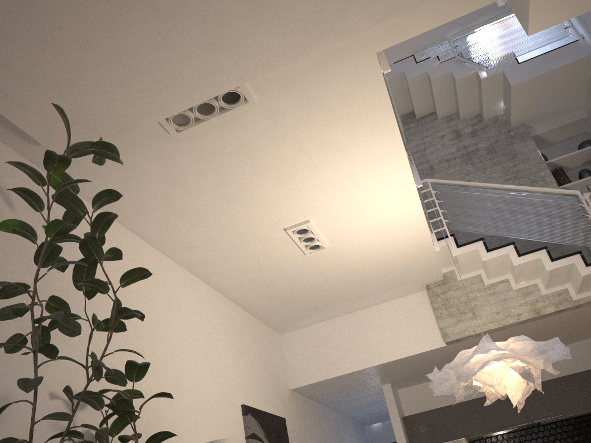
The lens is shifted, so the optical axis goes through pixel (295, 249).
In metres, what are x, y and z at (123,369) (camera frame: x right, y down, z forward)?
(-1.29, 0.90, 3.84)

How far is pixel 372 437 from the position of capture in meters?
11.0

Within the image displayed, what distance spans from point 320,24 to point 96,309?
8.25ft

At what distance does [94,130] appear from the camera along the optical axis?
3.31 meters

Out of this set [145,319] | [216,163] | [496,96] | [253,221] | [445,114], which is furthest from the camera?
[445,114]

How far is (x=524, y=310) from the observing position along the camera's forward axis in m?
6.35

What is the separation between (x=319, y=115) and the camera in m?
3.74

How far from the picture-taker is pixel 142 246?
15.4ft

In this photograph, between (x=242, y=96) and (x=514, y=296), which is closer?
(x=242, y=96)

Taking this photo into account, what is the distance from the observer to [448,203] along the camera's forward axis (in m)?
6.32

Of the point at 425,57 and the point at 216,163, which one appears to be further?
the point at 425,57

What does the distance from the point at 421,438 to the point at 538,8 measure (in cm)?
622

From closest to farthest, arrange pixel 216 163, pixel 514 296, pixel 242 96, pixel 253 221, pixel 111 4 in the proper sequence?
1. pixel 111 4
2. pixel 242 96
3. pixel 216 163
4. pixel 253 221
5. pixel 514 296

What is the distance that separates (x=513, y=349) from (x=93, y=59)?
341cm

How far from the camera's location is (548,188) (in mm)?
5941

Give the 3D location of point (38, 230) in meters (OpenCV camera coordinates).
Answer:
(-1.75, -0.13, 3.48)

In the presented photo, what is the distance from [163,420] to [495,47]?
6.26 meters

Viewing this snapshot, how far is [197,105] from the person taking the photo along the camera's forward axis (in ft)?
11.2

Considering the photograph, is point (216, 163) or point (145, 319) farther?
point (145, 319)

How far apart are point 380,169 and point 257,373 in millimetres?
3128

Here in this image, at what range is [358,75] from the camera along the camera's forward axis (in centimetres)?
348

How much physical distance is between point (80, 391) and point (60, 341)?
0.39 m

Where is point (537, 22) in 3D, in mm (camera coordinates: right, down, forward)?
(1712, -1605, 3614)
